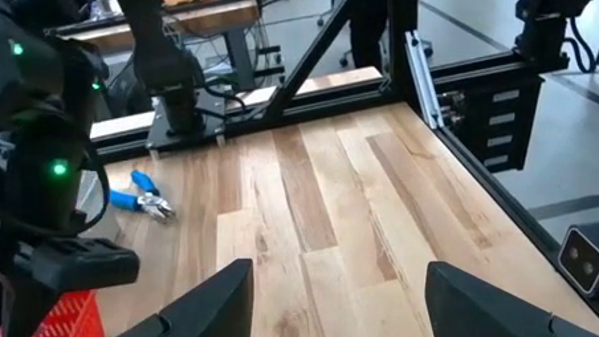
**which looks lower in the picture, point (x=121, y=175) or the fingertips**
the fingertips

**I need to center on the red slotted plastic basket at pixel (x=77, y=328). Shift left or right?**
left

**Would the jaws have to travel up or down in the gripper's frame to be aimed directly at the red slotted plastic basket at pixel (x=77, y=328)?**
down

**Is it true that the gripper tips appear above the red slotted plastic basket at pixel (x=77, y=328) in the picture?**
yes

